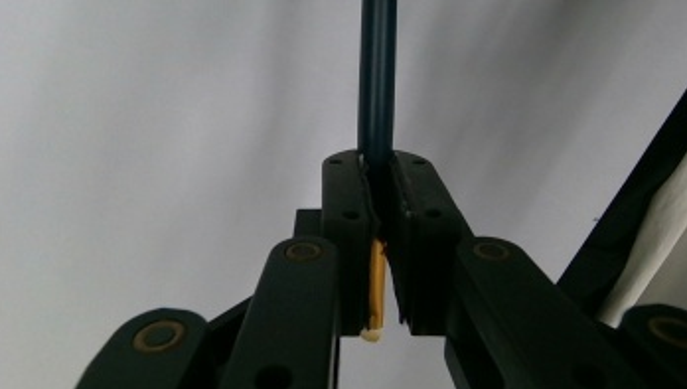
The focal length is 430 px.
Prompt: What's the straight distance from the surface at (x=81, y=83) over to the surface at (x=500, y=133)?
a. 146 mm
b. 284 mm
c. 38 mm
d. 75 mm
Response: a

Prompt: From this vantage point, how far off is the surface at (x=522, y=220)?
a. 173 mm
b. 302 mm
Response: a

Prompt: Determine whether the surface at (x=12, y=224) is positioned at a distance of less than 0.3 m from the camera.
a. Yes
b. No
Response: a

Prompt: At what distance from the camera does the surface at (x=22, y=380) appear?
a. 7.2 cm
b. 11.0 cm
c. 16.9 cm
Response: c

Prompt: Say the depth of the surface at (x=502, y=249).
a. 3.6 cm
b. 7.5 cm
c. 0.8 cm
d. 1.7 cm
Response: b

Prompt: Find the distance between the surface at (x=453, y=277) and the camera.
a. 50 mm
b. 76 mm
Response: b

